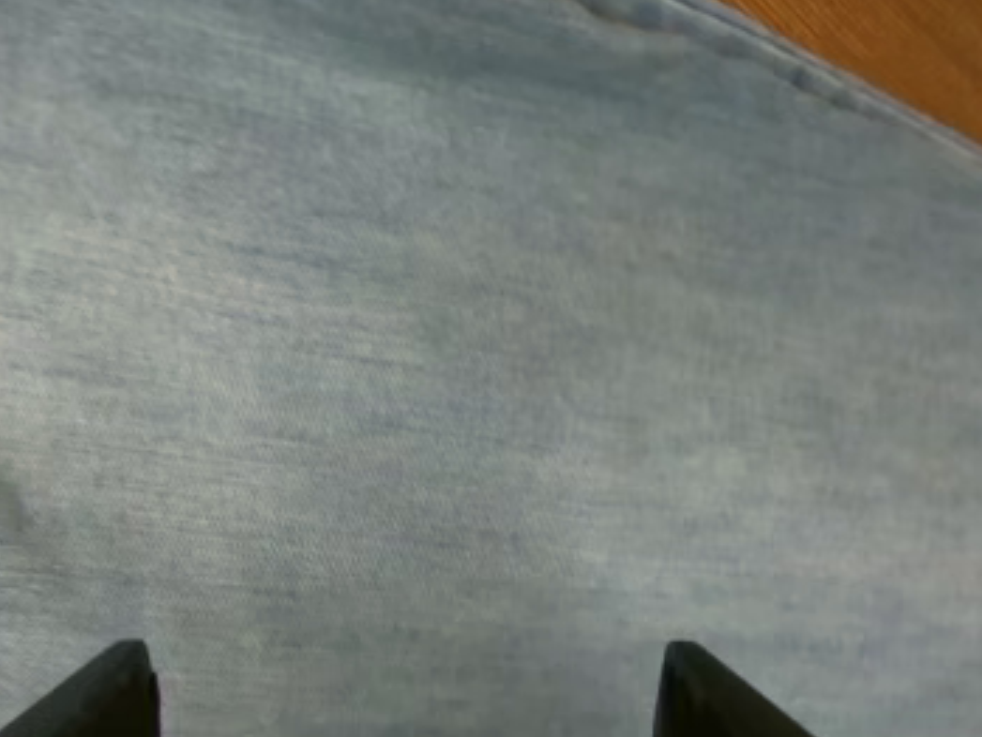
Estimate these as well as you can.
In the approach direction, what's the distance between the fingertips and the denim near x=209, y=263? 13.9cm
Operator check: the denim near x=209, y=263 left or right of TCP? left
